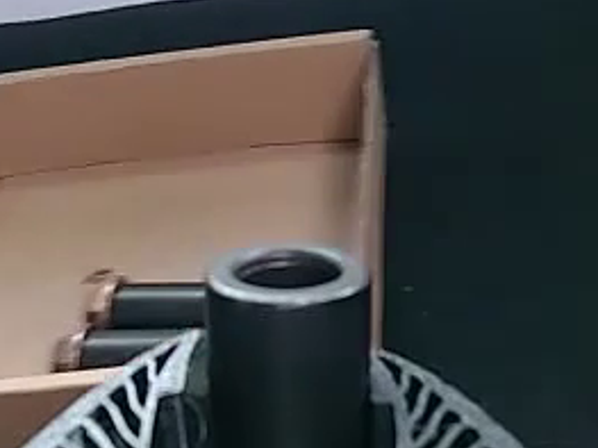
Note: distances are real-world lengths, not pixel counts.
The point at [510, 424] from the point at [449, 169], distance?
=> approximately 118 mm
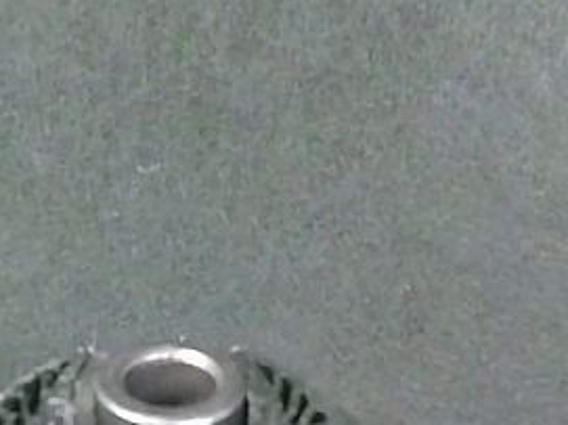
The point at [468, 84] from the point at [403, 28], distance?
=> approximately 15 mm
